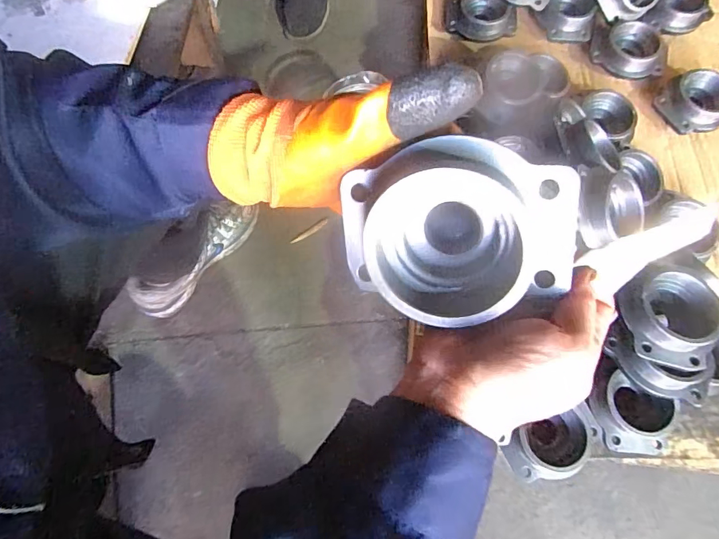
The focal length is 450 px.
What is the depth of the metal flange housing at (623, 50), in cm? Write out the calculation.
Edges: (588, 50), (667, 50)
Actual size ~ 13.4 cm
Size in pixels = 667 - 588 = 79 px
Distance = focal length * actual size / size in pixels = 450 * 13.4 / 79 = 76.3 cm
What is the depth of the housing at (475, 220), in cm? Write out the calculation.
Edges: (342, 230), (577, 230)
Actual size ~ 13.1 cm
Size in pixels = 577 - 342 = 235 px
Distance = focal length * actual size / size in pixels = 450 * 13.1 / 235 = 25.1 cm
